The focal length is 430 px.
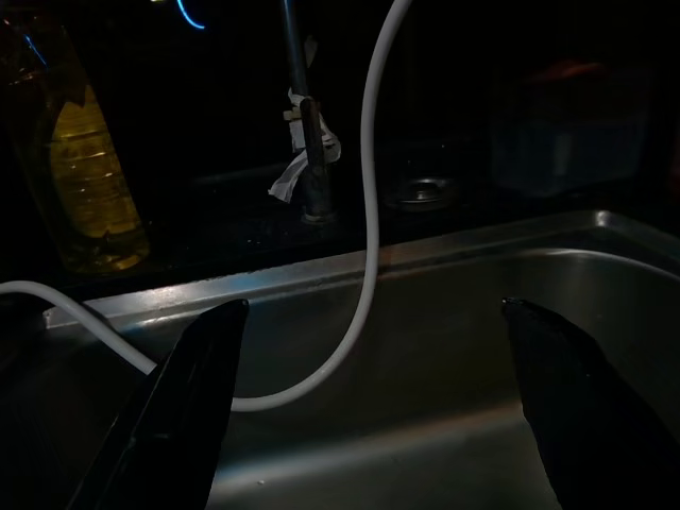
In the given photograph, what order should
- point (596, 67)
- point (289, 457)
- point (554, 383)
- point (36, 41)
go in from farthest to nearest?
point (289, 457) → point (596, 67) → point (36, 41) → point (554, 383)

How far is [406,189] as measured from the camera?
0.44 m

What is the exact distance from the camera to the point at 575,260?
37.9 centimetres

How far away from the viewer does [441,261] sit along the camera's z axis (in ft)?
1.29

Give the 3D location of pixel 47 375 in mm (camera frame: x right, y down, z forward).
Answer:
(-223, 99, 335)

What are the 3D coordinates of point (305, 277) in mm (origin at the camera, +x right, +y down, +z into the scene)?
(-27, 26, 390)

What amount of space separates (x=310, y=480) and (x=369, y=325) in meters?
0.17

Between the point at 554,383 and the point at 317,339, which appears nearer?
the point at 554,383

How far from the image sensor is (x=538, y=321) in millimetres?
91

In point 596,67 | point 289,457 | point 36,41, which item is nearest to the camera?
point 36,41

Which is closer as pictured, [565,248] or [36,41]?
[36,41]

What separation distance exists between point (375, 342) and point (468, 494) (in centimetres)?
16.8

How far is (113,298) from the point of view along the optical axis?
0.39 metres

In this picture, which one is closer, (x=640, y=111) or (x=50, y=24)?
(x=50, y=24)

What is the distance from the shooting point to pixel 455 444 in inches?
17.30

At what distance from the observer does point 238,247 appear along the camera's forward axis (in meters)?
0.41

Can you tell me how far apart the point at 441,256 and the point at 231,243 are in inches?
7.88

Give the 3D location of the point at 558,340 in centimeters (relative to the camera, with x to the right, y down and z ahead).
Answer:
(4.4, 1.8, 8.4)

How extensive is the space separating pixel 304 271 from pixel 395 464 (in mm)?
221

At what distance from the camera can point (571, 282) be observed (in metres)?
0.38

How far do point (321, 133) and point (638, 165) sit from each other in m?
0.32

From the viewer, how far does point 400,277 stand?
1.275 ft

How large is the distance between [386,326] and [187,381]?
342mm
